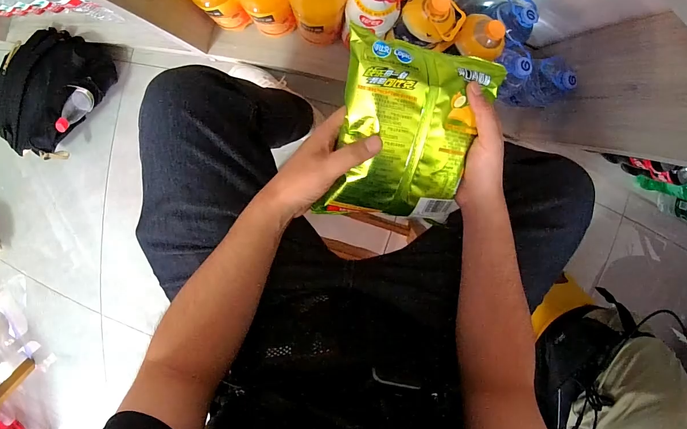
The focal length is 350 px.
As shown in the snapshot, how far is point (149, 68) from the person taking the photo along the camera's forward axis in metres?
0.759

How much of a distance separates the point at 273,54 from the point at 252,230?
1.758ft

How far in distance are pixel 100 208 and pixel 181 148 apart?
732mm

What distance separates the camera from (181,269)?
1.180 ft

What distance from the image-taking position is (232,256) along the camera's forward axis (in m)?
0.318

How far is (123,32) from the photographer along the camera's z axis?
69.5cm

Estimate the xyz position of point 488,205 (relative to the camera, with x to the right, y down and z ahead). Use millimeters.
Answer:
(143, -8, 327)

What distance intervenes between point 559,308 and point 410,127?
0.788 metres

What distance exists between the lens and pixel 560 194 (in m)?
0.369

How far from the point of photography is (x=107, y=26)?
668mm

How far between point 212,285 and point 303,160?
145mm

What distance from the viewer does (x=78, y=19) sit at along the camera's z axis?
24.54 inches

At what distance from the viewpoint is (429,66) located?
0.962 feet

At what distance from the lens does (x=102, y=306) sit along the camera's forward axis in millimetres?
908

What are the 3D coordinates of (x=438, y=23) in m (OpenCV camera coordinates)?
(0.147, -0.286, 0.463)

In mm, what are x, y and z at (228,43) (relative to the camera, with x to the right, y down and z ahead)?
(-256, -387, 699)

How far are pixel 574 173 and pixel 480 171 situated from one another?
193mm
